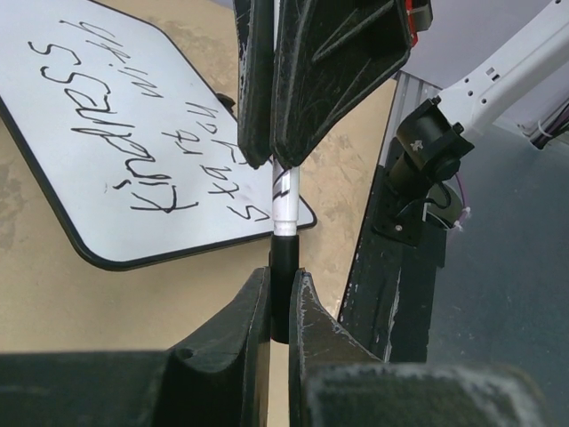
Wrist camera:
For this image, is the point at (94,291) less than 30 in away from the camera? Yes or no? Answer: yes
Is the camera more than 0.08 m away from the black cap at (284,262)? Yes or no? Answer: yes
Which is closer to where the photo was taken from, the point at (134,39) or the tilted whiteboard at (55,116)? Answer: The tilted whiteboard at (55,116) sits closer.
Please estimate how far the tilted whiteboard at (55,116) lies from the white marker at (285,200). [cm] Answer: Estimated: 26.7 cm.
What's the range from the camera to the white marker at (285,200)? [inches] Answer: The white marker at (285,200) sits about 5.6 in away.
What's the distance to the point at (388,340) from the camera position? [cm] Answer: 44.5 cm.
